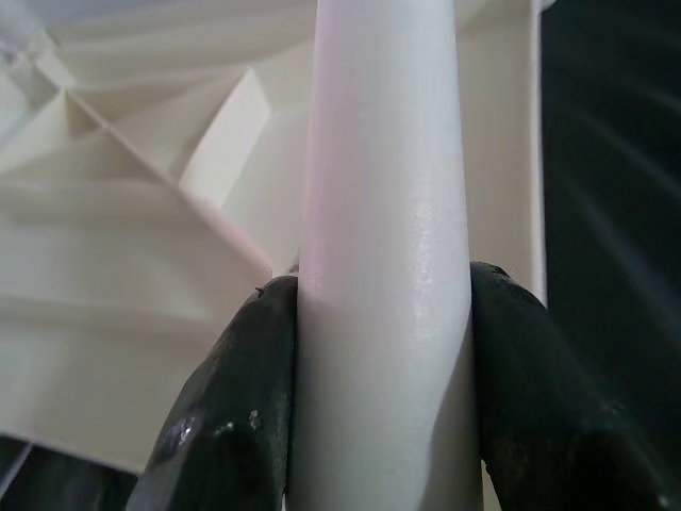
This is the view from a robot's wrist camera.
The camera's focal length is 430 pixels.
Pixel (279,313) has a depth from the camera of 76 mm.
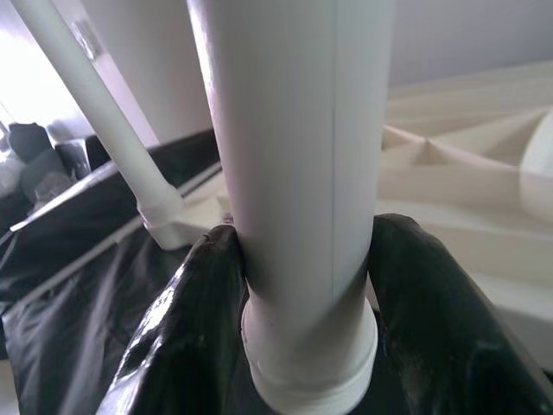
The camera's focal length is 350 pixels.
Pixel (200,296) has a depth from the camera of 63 mm.
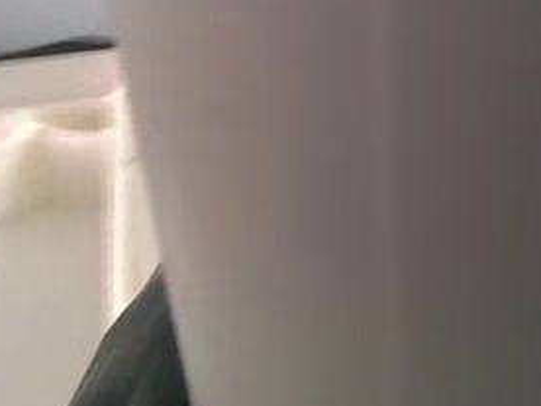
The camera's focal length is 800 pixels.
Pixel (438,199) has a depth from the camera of 54 mm.
